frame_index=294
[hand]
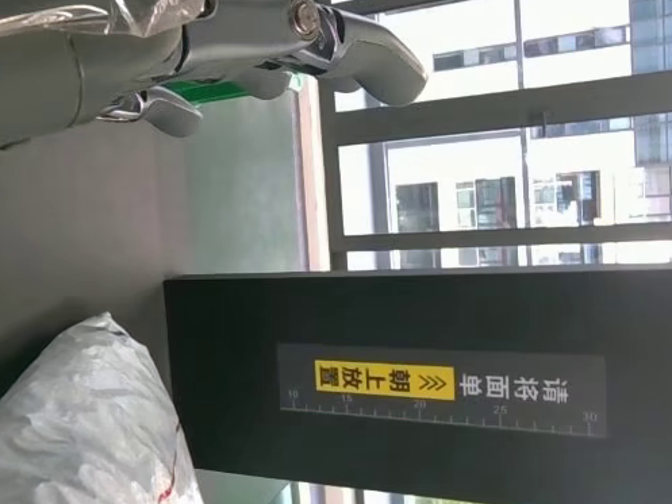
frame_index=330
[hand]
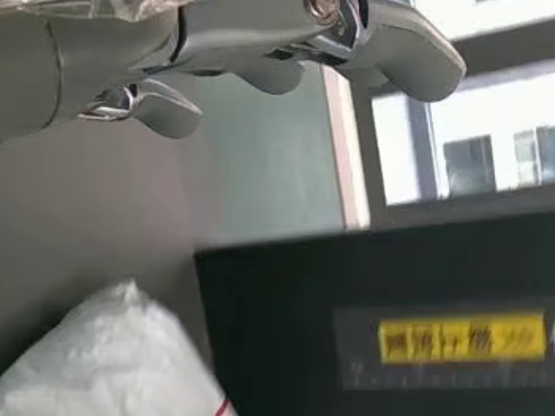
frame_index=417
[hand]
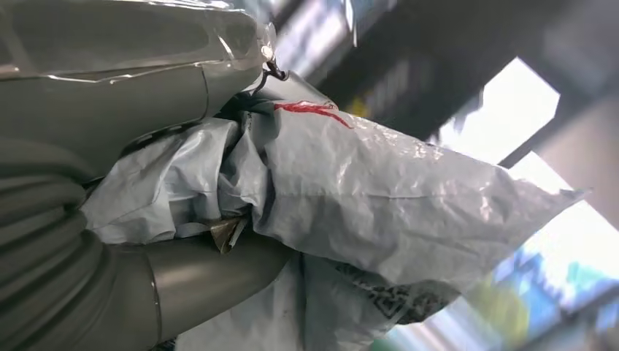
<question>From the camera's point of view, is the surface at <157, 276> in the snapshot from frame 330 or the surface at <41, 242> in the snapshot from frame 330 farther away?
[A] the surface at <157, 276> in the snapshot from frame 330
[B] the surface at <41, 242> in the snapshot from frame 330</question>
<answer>[A]</answer>
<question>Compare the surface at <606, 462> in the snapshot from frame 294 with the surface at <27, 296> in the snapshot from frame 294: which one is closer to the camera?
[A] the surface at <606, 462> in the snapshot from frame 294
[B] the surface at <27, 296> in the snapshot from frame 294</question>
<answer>[B]</answer>
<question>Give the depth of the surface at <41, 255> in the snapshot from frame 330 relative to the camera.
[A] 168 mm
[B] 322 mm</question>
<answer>[B]</answer>
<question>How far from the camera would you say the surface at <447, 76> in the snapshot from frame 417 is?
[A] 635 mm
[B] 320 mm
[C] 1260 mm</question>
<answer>[B]</answer>
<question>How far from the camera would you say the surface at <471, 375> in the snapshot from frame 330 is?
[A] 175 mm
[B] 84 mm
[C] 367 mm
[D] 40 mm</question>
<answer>[C]</answer>
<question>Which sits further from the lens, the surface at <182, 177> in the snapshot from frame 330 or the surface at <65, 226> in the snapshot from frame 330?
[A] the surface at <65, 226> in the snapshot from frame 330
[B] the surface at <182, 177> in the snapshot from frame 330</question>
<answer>[B]</answer>
